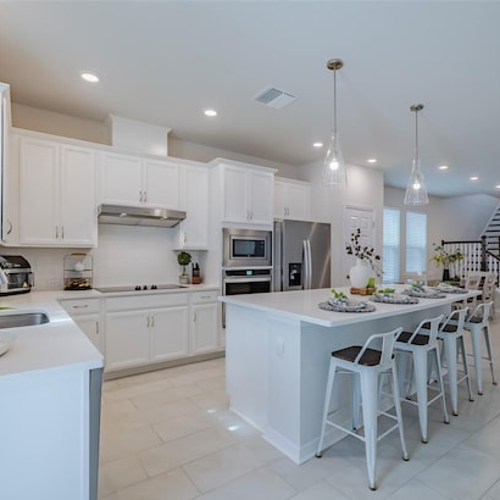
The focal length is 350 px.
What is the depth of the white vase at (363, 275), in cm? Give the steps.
Endpoints: (361, 259), (361, 288)
Actual size: about 27.2 cm
Apparent size = 288 - 259 = 29 px
Depth = focal length * actual size / apparent size = 350 * 27.2 / 29 = 328.3 cm
